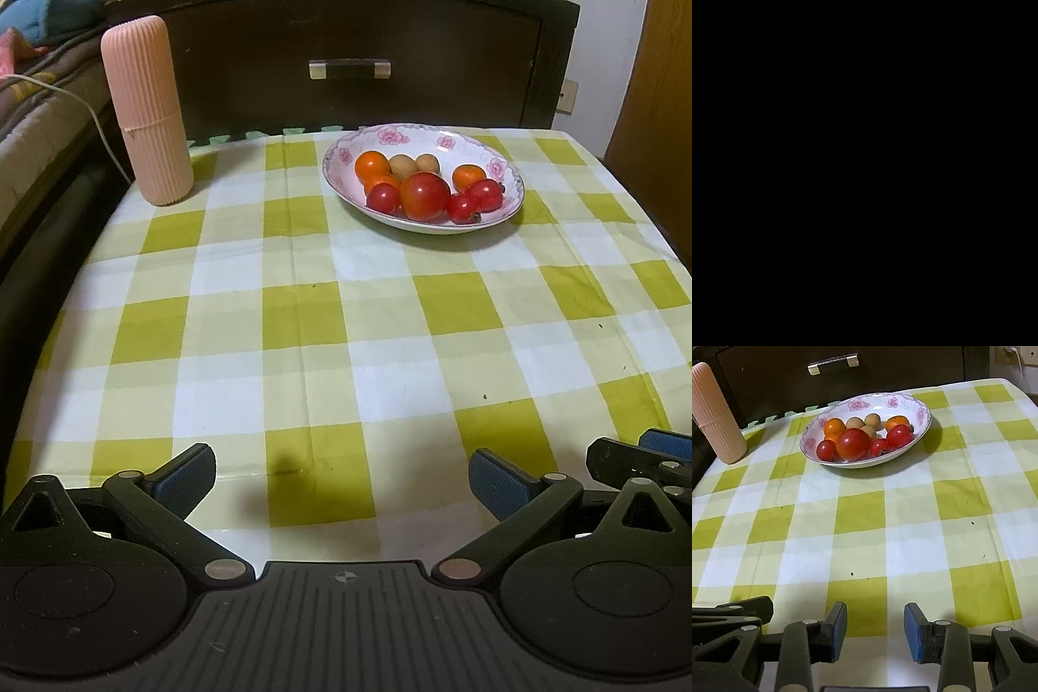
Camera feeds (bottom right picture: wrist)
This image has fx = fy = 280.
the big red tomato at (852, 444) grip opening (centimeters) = 4.2
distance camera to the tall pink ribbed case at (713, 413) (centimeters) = 34.3
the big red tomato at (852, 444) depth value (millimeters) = 318
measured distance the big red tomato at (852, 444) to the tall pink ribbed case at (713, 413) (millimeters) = 237
